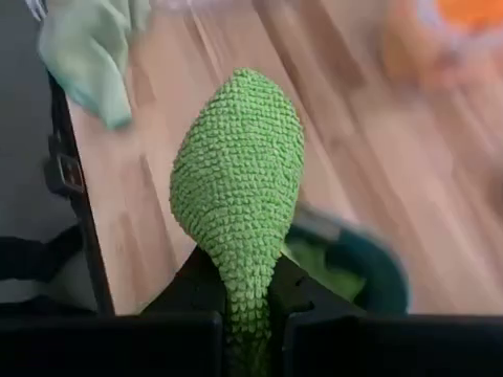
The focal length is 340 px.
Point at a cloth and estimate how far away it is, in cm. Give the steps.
Location: (92, 26)
Edges: (39, 49), (126, 64)
Size in the image = sqrt((126 - 39)^2 + (64 - 49)^2) = 88 px
Actual size ≈ 12.4 cm
Distance = focal length * actual size / size in the image = 340 * 12.4 / 88 = 47.9 cm
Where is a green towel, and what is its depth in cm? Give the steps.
Location: (239, 160)
Edges: (171, 211), (287, 230)
Size in the image = sqrt((287 - 171)^2 + (230 - 211)^2) = 118 px
Actual size ≈ 3.2 cm
Distance = focal length * actual size / size in the image = 340 * 3.2 / 118 = 9.2 cm
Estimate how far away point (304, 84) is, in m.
0.451
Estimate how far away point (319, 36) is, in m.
0.464
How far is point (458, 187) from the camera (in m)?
0.380
